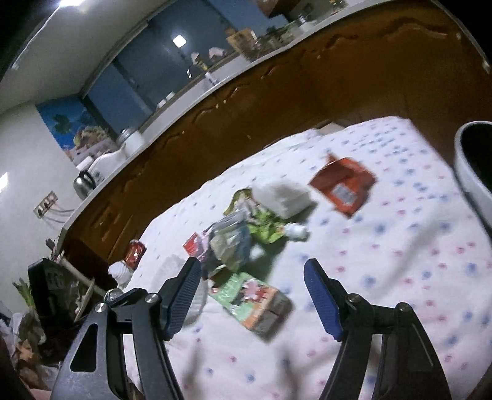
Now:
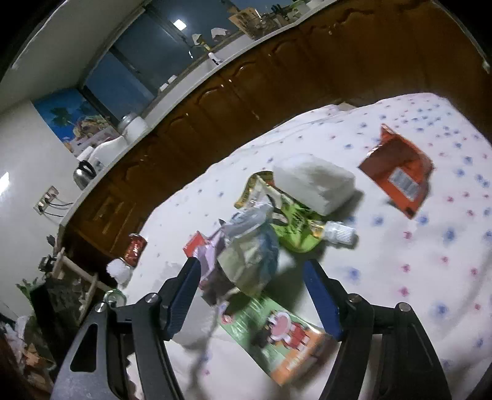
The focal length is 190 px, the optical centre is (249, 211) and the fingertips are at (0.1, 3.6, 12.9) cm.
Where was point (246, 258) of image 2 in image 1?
[228, 242]
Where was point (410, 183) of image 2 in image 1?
[348, 193]
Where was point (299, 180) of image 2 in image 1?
[268, 194]
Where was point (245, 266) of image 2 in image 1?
[227, 247]
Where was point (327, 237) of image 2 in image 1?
[287, 234]
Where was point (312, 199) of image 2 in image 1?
[277, 208]
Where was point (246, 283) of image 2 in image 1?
[228, 259]
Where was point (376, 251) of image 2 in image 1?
[322, 242]
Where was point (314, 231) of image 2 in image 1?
[277, 229]
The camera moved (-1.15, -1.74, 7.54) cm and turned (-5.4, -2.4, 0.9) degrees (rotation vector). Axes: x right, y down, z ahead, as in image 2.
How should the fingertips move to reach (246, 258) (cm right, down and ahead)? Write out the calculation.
In image 1: (228, 242)
Lens distortion: small
With the camera's turn undone = (228, 242) rotated by (5.4, 2.4, -0.9) degrees = (237, 224)
Shift in y = 224 - 258 = -34 px
Pixels from centre = 224 - 211 = 13 px
Depth = (focal length * move down - pixels from centre * move ahead) / shift = (190 * (-1.74) - 13 * 7.54) / (-34) = (-330.6 - 98.02) / (-34) = -428.62 / (-34) = 12.6 cm
Right of the camera = (x - centre x) * depth / focal length = (246 - 249) * 12.6 / 190 = -0.2 cm
Down from the camera = (y - centre y) * depth / focal length = (258 - 211) * 12.6 / 190 = 3.1 cm
Offset = (right, down, depth) - fingertips = (-0.2, 3.1, 12.6) - (0.1, 3.6, 12.9) = (-0.3, -0.5, -0.3) cm
Is that point where the fingertips would close? yes
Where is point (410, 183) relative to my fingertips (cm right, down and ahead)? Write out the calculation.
In image 1: (348, 193)
Lens distortion: too large to triangulate
Depth by eye: about 11.5 cm
Right of the camera: about 13.4 cm
Down from the camera: about -2.4 cm
Offset = (right, down, depth) - fingertips = (13.4, -2.4, 11.5) - (0.1, 3.6, 12.9) = (13.3, -6.0, -1.4) cm
Is that point where the fingertips would close? no
